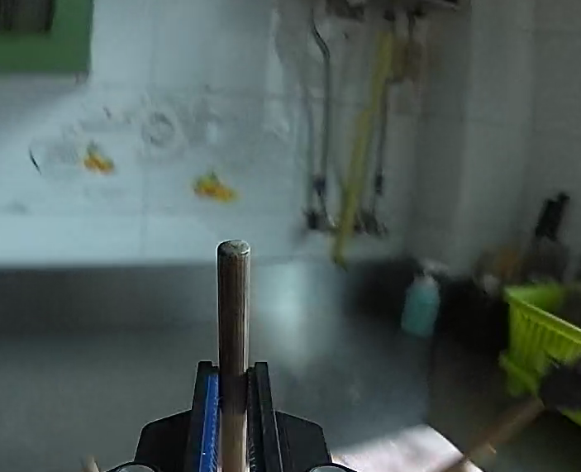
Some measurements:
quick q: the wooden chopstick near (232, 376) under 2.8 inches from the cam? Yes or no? No.
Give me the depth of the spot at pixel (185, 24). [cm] 95.3 centimetres.
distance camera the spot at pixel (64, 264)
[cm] 96.8 centimetres.
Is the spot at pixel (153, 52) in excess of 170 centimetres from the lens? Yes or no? No.
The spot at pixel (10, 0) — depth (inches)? 24.9 inches.
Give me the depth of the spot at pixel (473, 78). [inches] 41.7 inches.
